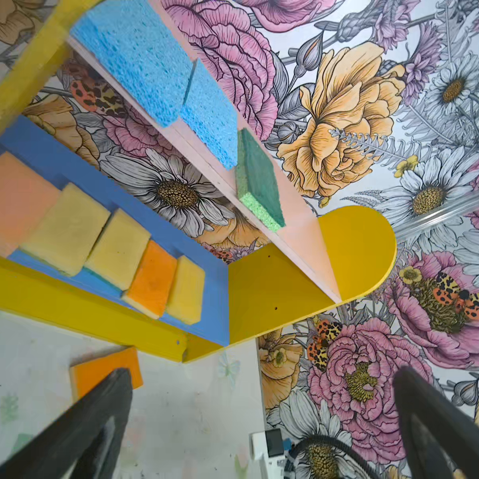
Operator: Picture-wise, does getting the blue sponge near <123, 32> to the yellow sponge near <184, 301> require moving it down or up?
1: down
2: up
Robot: 1
Operator: Would a robot that picked up the blue sponge near <123, 32> and carried it to the yellow sponge near <184, 301> need to move it farther from the camera or closer to the camera?
1: closer
2: farther
Robot: 2
Operator: Which side should the gripper move toward to decrease its distance from the yellow sponge near <184, 301>?
1: left
2: right
Robot: 1
Operator: Horizontally, is the gripper on the left of the blue sponge near <123, 32>?
1: Yes
2: No
Robot: 2
